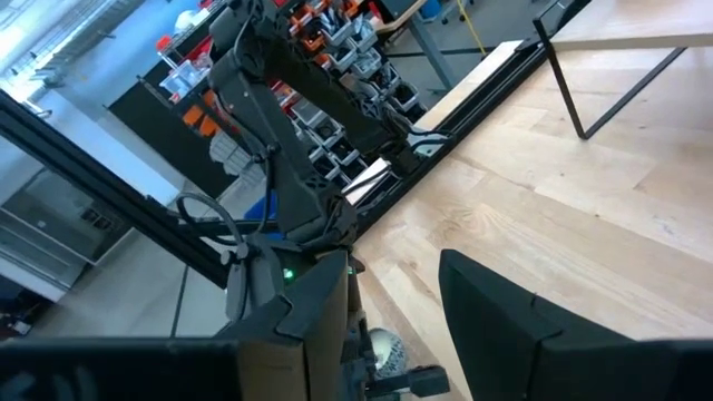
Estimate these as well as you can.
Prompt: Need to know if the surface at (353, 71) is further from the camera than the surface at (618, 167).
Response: Yes.

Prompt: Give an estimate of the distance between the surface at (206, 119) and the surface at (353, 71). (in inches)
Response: 42.9

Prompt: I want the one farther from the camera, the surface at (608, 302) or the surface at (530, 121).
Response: surface at (530, 121)

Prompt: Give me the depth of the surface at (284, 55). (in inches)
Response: 17.4

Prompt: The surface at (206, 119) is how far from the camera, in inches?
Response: 98.1

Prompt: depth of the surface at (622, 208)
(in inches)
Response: 14.9

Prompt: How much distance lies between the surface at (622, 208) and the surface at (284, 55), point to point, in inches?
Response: 16.5

